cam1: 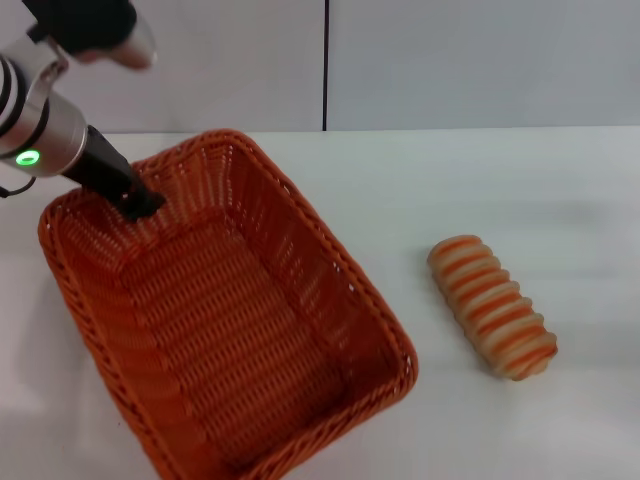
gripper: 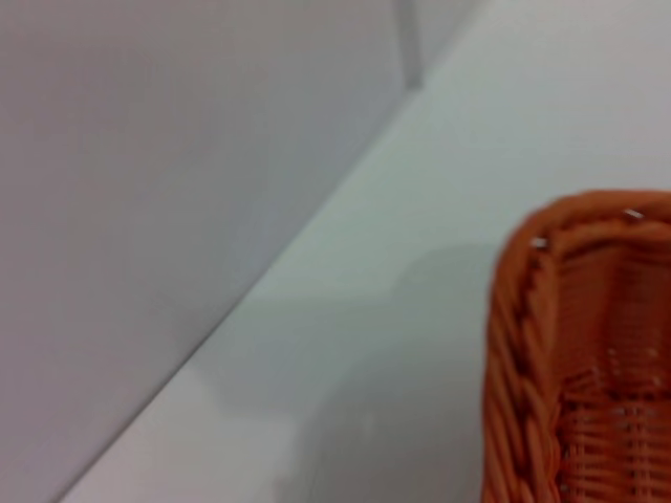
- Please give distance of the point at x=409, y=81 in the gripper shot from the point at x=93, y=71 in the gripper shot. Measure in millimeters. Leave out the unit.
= 212
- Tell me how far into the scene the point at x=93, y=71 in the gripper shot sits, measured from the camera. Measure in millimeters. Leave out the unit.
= 183
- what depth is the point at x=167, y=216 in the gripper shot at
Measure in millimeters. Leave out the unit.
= 250
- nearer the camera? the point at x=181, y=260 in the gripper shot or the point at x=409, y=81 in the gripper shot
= point at x=181, y=260 in the gripper shot
